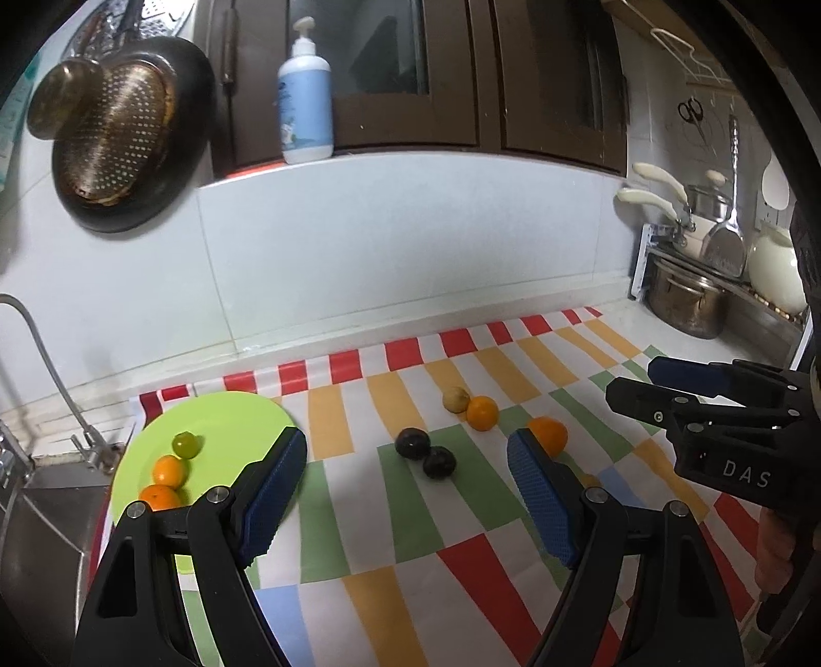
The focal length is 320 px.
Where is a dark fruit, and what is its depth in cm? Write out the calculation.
Position in the image: (411, 440)
Opposite edges: (395, 444), (430, 444)
Apparent size = 430 - 395 = 35 px
Physical size ≈ 2.9 cm
Distance = focal length · physical size / apparent size = 320 · 2.9 / 35 = 26.5 cm
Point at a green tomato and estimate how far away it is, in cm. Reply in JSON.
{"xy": [186, 445], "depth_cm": 24.4}
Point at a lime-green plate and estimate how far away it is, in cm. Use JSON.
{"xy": [237, 427], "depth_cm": 28.7}
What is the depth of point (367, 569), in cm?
17.7
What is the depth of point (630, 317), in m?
0.466
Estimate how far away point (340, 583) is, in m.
0.167
